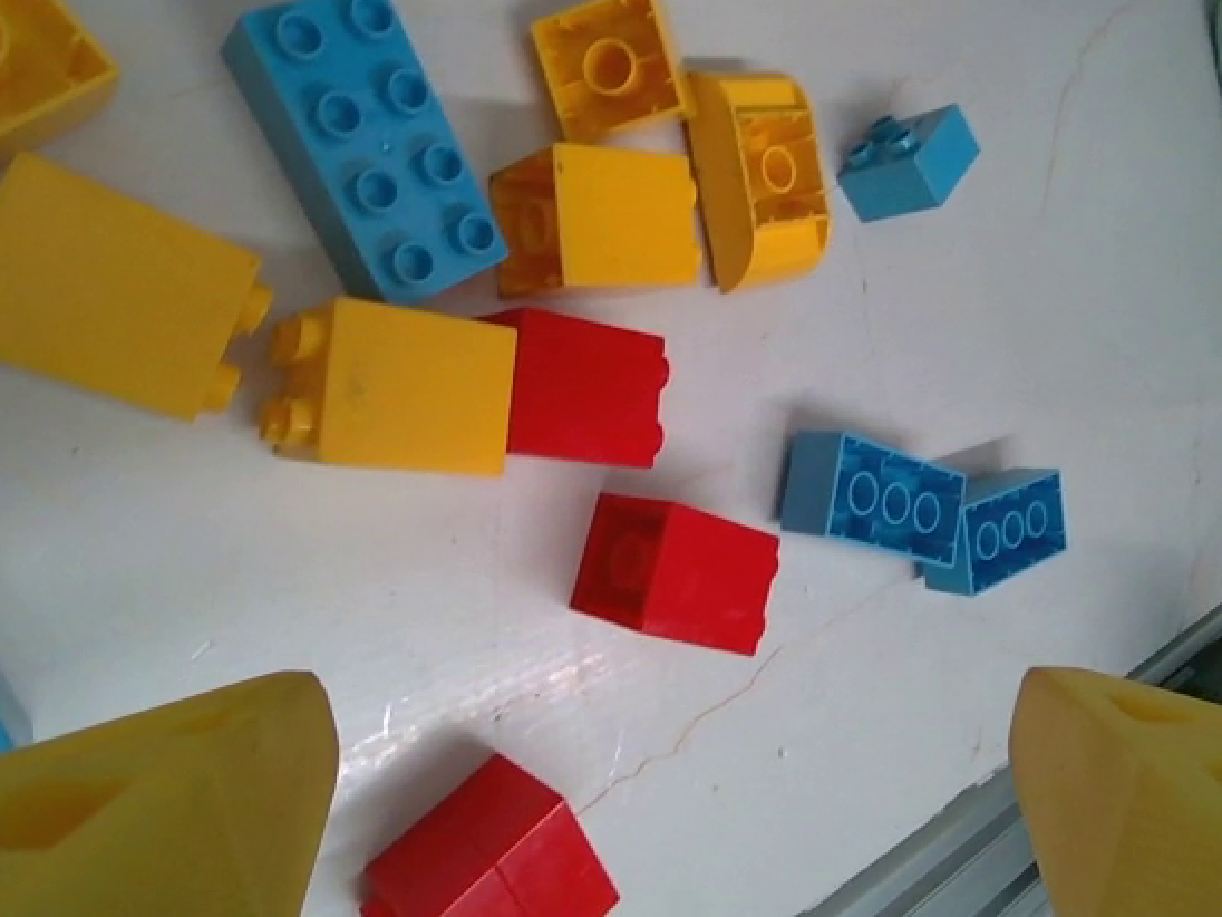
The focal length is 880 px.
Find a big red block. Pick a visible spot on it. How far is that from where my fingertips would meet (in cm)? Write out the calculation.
Where the fingertips would meet: pixel (671, 715), depth ≈ 9.4 cm
Big red block: pixel (672, 570), depth ≈ 20.8 cm
Forward = object depth - fingertip depth = 20.8 - 9.4 = 11.4 cm
Right of the fingertips ≈ 0.2 cm
Down from the fingertips ≈ 0.8 cm
Total distance = √(forward² + right² + down²) = √(11.4² + 0.2² + 0.8²) = 11.4 cm
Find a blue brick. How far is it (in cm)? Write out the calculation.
Pixel: (326, 68)
Edge pixels: (295, 3), (436, 293)
Size in the image = √((436 - 295)² + (293 - 3)²) = 322 px
True size ≈ 6.2 cm
Depth = focal length × true size / size in the image = 880 × 6.2 / 322 = 16.9 cm
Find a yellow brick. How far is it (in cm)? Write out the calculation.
Pixel: (83, 288)
Edge pixels: (72, 383), (147, 207)
Size in the image = √((147 - 72)² + (383 - 207)²) = 191 px
True size ≈ 3.1 cm
Depth = focal length × true size / size in the image = 880 × 3.1 / 191 = 14.3 cm
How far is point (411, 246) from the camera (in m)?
0.181
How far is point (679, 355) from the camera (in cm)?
25.1
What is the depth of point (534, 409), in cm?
18.7
